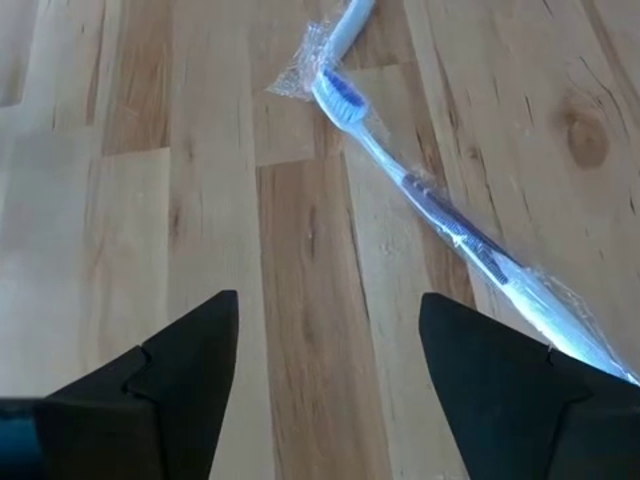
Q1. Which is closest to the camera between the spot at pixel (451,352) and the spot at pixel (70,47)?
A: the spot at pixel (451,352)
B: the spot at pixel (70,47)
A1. A

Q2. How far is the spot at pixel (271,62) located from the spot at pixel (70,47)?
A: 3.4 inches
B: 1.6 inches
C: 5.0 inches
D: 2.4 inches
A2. C

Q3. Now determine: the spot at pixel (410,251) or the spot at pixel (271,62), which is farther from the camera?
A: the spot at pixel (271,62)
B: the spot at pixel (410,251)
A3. A

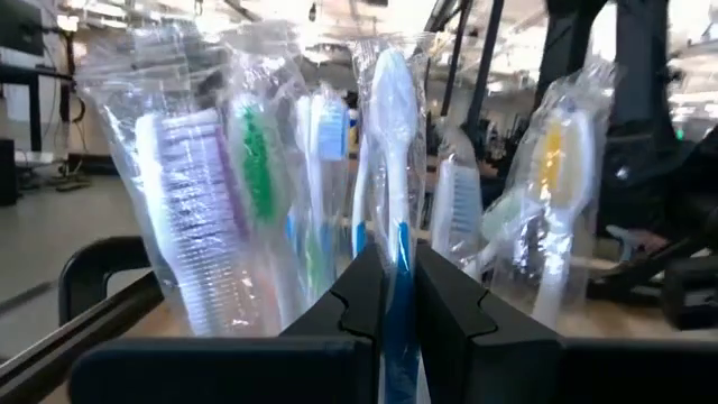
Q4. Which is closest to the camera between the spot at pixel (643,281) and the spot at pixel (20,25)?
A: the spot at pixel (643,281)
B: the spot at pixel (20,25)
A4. A

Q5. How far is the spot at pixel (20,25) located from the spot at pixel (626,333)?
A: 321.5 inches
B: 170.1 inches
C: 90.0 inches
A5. B

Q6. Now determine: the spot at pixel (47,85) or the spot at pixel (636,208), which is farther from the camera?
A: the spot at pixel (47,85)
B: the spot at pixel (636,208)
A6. A

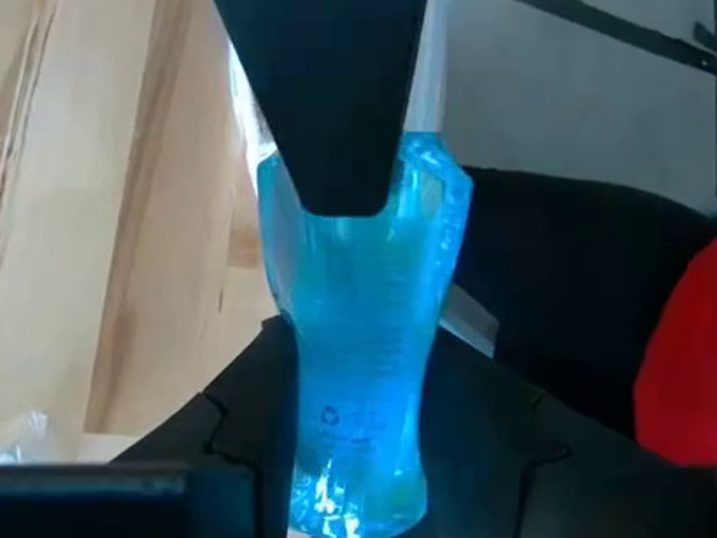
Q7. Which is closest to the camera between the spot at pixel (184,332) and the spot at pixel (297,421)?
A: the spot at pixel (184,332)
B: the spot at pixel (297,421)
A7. B

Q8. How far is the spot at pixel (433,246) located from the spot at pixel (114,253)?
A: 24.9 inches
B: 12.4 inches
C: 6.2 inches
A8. C

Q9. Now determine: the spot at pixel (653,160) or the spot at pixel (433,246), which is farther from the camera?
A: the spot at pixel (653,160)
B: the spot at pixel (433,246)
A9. A

